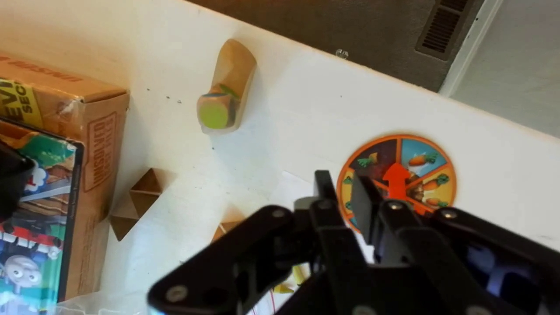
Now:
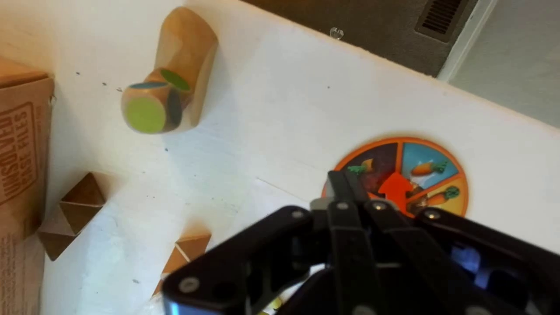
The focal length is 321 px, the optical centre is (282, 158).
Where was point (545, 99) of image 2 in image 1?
[540, 111]
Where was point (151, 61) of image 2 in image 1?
[209, 78]
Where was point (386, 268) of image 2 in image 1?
on the gripper
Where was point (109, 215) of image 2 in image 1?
[163, 203]
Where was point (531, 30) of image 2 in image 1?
[524, 48]
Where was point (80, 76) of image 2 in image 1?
[150, 92]
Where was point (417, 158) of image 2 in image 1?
[413, 151]
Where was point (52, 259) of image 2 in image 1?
[119, 239]
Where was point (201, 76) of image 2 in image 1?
[245, 89]
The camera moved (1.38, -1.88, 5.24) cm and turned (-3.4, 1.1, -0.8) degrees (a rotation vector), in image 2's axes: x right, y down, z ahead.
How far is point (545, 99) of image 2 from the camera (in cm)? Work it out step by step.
In image 1: (540, 111)
Lens distortion: small
With the camera's turn undone = (540, 111) rotated by (3.4, -1.1, 0.8) degrees = (533, 96)
Parallax in x = 533 − 545 = -12 px
Pixels from centre = 533 − 282 = 251 px
Depth = (focal length × move right − pixels from centre × move ahead) / parallax = (321 × 1.38 − 251 × 5.24) / (-12) = (442.98 − 1315.24) / (-12) = -872.26 / (-12) = 72.7 cm
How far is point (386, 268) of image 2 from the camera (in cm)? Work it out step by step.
In image 1: it moves with the camera, so can't triangulate
Depth by eye ≈ 9.6 cm
